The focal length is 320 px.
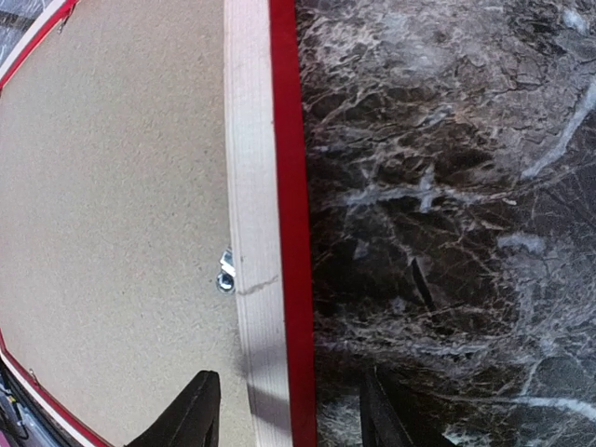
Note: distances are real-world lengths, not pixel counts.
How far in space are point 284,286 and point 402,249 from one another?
1.39 inches

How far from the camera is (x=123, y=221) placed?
128mm

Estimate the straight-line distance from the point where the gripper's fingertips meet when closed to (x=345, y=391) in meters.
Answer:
0.021

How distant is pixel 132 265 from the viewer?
12.9 cm

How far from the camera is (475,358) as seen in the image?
80 millimetres

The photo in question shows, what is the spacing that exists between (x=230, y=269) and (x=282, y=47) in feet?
0.241

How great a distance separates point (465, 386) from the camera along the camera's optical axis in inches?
3.20

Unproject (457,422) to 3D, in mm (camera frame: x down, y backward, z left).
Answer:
(66, -83, -56)

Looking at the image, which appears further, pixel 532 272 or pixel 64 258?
pixel 64 258

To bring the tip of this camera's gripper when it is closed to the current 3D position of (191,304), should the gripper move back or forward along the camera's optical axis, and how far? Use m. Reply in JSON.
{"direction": "forward", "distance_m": 0.023}

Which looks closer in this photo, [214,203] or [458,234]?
[458,234]

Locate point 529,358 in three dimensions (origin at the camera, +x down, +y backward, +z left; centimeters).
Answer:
(4.1, -7.2, -7.3)

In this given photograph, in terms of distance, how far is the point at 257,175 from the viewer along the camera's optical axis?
8.3 centimetres

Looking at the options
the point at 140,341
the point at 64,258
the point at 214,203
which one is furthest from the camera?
the point at 64,258

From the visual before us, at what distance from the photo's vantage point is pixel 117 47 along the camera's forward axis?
0.407ft

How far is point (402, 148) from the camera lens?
0.279ft

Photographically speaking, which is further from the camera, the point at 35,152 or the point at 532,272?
the point at 35,152

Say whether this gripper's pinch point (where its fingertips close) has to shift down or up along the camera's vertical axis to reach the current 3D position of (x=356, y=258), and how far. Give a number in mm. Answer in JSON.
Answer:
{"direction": "up", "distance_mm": 42}

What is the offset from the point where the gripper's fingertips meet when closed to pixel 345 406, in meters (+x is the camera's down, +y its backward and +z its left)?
(0.013, -0.006, -0.019)

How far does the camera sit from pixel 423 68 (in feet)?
0.261

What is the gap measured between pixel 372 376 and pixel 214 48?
0.398ft

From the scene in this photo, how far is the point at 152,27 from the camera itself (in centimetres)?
11.4

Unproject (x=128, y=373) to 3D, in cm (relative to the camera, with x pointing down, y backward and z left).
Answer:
(8.0, -14.3, 8.6)

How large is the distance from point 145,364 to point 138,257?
5.5cm

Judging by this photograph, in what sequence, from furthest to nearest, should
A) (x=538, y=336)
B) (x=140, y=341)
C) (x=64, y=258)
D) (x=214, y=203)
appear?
(x=64, y=258) > (x=140, y=341) > (x=214, y=203) > (x=538, y=336)

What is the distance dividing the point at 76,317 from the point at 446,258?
0.197m

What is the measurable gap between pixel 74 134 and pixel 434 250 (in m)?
0.178
